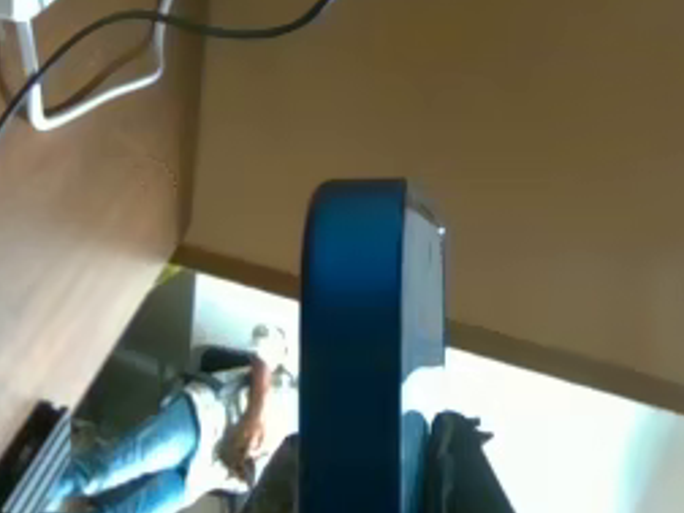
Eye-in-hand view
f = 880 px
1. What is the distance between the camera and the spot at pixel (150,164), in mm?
804mm.
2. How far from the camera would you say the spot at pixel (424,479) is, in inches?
3.4in.
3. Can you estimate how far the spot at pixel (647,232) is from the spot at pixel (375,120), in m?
0.293m.
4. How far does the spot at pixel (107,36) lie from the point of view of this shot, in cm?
62.4cm.
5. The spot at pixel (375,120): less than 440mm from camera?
No.
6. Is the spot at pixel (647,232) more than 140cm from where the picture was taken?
No.
